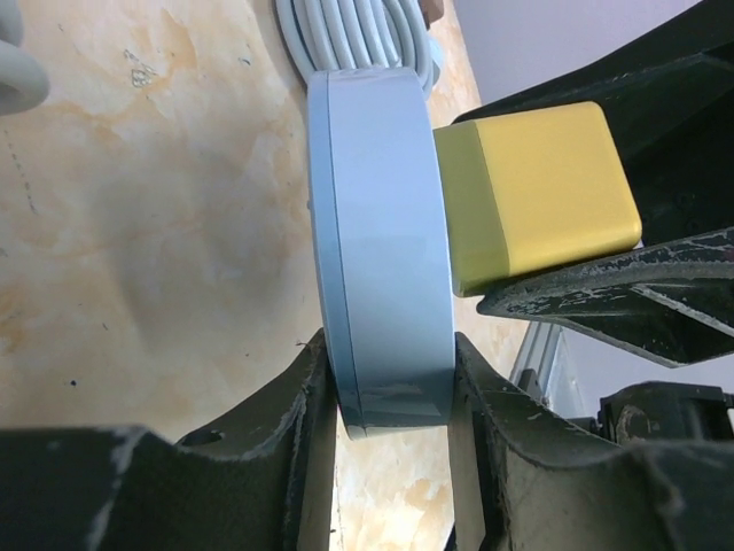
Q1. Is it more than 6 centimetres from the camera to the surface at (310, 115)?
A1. Yes.

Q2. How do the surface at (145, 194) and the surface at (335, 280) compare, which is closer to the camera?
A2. The surface at (335, 280).

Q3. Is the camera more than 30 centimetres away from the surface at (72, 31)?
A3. No.

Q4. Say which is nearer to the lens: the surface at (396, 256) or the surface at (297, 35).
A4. The surface at (396, 256).

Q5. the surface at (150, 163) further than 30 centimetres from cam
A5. No.

